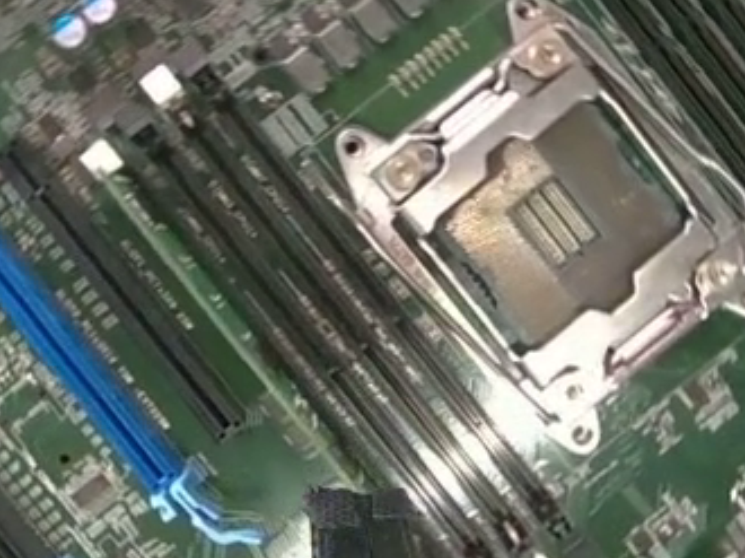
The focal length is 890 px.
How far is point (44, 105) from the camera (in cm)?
22.4
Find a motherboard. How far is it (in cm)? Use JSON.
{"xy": [387, 123], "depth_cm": 22.6}
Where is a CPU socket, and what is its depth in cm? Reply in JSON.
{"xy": [551, 213], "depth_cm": 22.5}
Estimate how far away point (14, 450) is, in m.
0.225
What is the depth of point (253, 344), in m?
0.225
